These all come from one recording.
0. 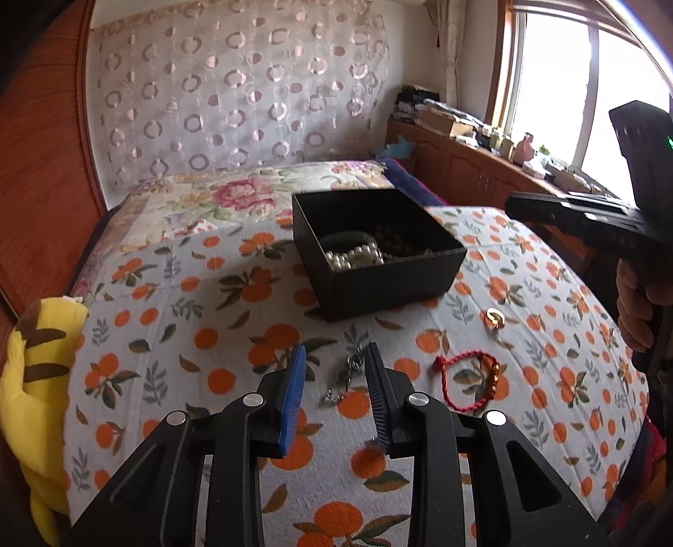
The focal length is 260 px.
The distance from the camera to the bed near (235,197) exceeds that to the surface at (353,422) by 80.4 centimetres.
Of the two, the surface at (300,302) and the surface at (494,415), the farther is the surface at (300,302).
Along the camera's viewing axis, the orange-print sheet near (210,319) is 20.0 centimetres out.
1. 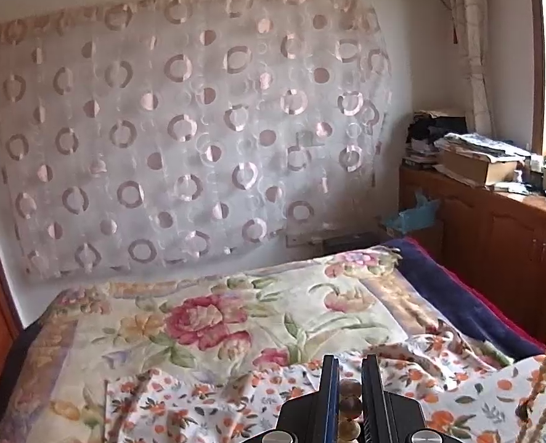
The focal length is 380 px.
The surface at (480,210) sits 162.7 centimetres from the camera.
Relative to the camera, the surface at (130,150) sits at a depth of 190.0 centimetres.
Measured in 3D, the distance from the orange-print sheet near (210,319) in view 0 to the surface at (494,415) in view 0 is 20.8 centimetres.
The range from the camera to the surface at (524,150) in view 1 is 165.1 centimetres.
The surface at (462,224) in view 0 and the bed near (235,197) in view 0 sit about 88.9 centimetres from each other.
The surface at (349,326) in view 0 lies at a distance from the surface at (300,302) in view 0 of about 4.9 centimetres.
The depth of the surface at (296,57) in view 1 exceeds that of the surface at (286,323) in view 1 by 87.7 centimetres.
